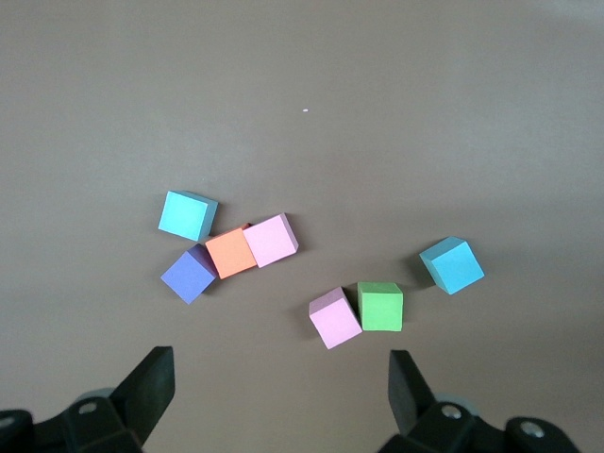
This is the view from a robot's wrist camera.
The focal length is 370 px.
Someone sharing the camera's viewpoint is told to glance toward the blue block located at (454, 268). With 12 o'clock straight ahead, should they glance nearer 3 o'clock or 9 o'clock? 3 o'clock
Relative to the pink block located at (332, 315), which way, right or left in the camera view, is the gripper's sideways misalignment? left
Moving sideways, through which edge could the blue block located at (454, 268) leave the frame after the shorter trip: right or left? right
